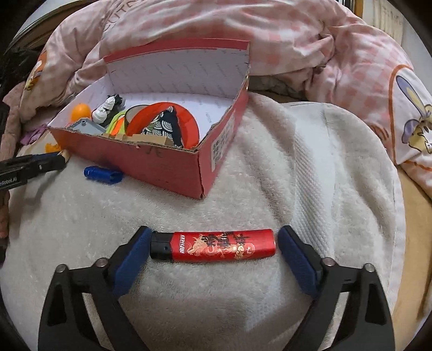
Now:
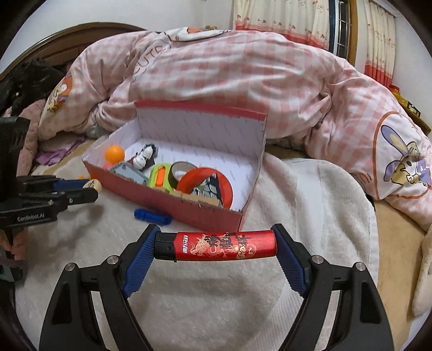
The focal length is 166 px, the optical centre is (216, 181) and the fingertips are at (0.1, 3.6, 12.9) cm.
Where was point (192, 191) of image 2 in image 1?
[141, 132]
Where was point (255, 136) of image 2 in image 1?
[238, 70]
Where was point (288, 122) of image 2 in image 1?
[280, 55]
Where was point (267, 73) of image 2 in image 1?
[250, 3]
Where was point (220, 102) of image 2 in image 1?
[192, 36]
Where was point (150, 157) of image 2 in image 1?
[111, 108]
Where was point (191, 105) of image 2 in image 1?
[159, 45]
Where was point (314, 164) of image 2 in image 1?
[318, 107]
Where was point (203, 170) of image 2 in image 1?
[159, 106]
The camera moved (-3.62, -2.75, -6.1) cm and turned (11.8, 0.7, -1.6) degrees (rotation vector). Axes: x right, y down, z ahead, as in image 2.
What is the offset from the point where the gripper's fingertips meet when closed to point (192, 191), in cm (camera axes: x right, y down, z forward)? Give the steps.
In image 1: (141, 132)
Lens distortion: too large to triangulate
Depth by eye ≈ 19.1 cm
Right of the camera = (x − centre x) × depth / focal length = (192 − 216) × 19.1 / 166 = -2.8 cm
Down from the camera = (y − centre y) × depth / focal length = (191 − 181) × 19.1 / 166 = 1.2 cm
Offset = (right, down, depth) − fingertips = (-2.8, 1.2, 19.1) − (0.1, 3.6, 12.9) = (-2.9, -2.4, 6.2) cm
Between the fingers? no
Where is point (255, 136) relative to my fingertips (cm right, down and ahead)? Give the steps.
In image 1: (238, 70)
Lens distortion: too large to triangulate
Depth by eye ≈ 26.6 cm
Right of the camera ≈ 6.6 cm
Down from the camera ≈ -7.5 cm
Offset = (right, down, depth) − fingertips = (6.6, -7.5, 26.6) − (0.1, 3.6, 12.9) = (6.5, -11.1, 13.7) cm
Between the fingers? no
